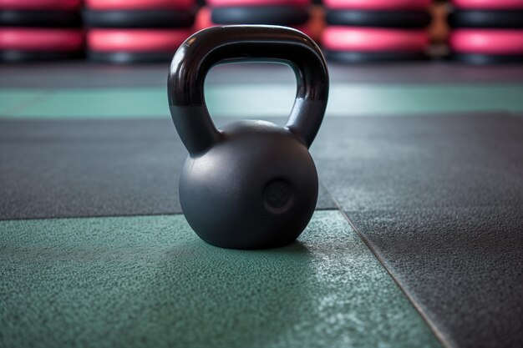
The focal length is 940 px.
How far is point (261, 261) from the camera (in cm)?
106.2
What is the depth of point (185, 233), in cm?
117.1
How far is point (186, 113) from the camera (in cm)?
105.6
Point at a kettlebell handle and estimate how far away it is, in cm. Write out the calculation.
Pixel: (244, 52)
Opposite edges: (167, 87), (326, 68)
Size in pixels = sqrt((326 - 167)^2 + (87 - 68)^2) = 160 px
Real size ≈ 18.0 cm
Distance from the camera = focal length * real size / size in pixels = 940 * 18.0 / 160 = 105.8 cm
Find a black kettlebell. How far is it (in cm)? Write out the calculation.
Pixel: (248, 153)
Opposite edges: (246, 26), (248, 248)
Size in pixels = sqrt((248 - 246)^2 + (248 - 26)^2) = 222 px
Real size ≈ 25.1 cm
Distance from the camera = focal length * real size / size in pixels = 940 * 25.1 / 222 = 106.3 cm
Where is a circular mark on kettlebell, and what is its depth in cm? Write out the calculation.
Pixel: (277, 196)
Opposite edges: (277, 179), (278, 213)
Size in pixels = sqrt((278 - 277)^2 + (213 - 179)^2) = 34 px
Real size ≈ 3.8 cm
Distance from the camera = focal length * real size / size in pixels = 940 * 3.8 / 34 = 105.1 cm
